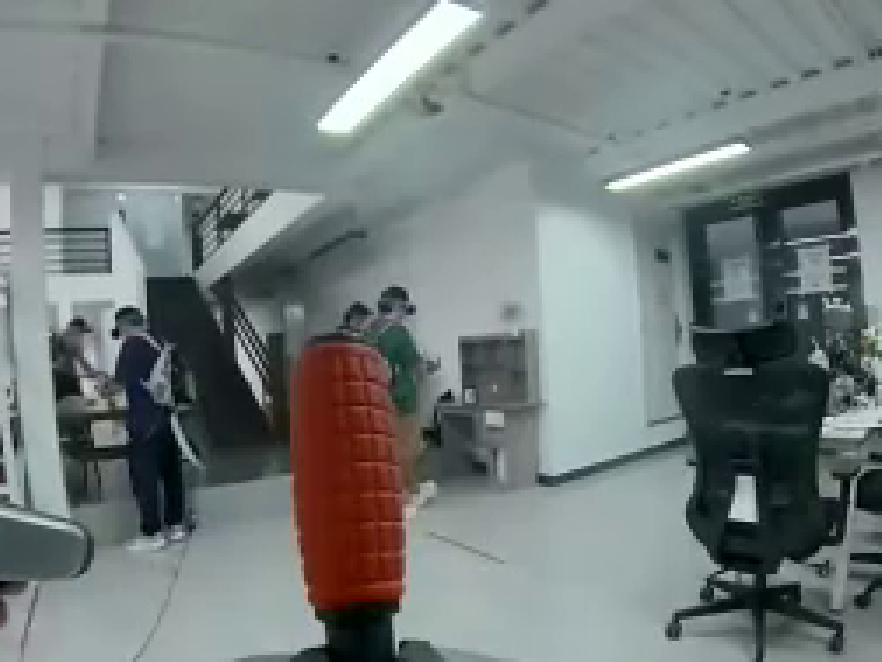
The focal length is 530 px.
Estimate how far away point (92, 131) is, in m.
2.579
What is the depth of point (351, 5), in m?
2.130
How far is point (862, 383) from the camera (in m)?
2.206
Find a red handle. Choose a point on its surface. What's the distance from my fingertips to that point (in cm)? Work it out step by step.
Where the fingertips would meet: at (341, 640), depth ≈ 10.7 cm
Red handle: at (341, 408), depth ≈ 11.5 cm
Ahead = object depth − fingertip depth = 11.5 − 10.7 = 0.8 cm
Right of the fingertips ≈ 0.0 cm
Down from the fingertips ≈ -4.9 cm
Distance = √(ahead² + right² + down²) = √(0.8² + 0.0² + (-4.9)²) = 5.0 cm
